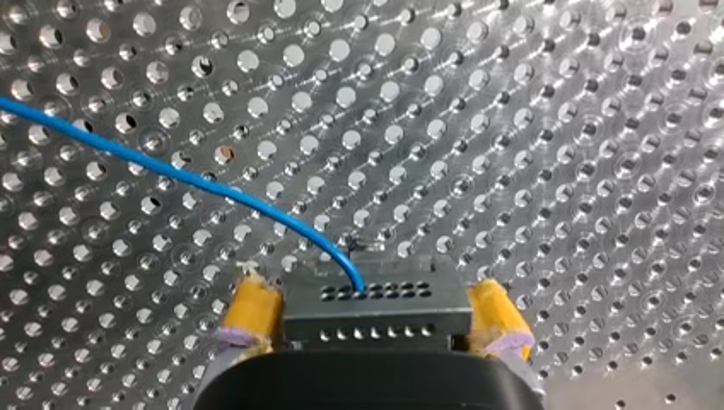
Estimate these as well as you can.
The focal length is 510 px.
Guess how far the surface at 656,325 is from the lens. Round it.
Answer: It's 29 centimeters away.
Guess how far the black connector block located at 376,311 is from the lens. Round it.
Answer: It's 12 centimeters away.
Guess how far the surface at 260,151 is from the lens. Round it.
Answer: It's 24 centimeters away.
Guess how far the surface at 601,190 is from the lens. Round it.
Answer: It's 26 centimeters away.
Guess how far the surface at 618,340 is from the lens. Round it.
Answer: It's 29 centimeters away.
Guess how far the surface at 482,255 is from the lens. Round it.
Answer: It's 27 centimeters away.
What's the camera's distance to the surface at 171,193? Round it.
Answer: It's 25 centimeters away.
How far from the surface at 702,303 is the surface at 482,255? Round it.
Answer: Roughly 13 centimeters.
